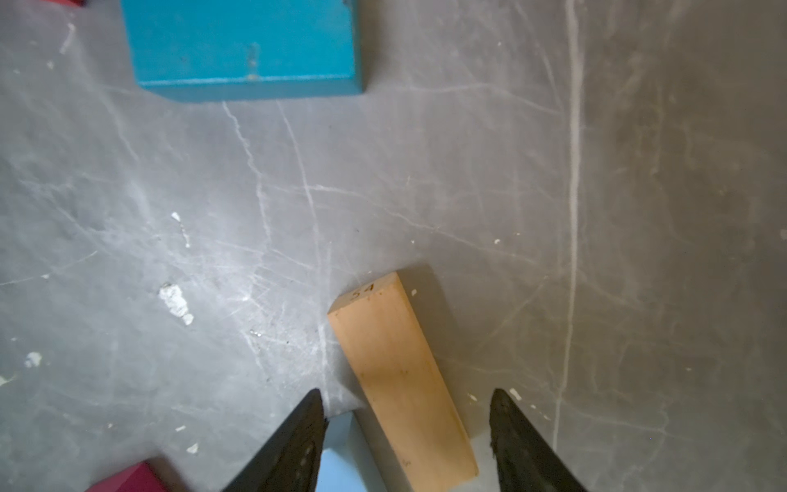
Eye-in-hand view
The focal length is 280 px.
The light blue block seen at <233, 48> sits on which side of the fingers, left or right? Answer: left
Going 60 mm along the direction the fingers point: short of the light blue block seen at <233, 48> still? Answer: no
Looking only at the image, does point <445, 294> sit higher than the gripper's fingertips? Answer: yes
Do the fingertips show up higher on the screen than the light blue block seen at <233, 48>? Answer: no
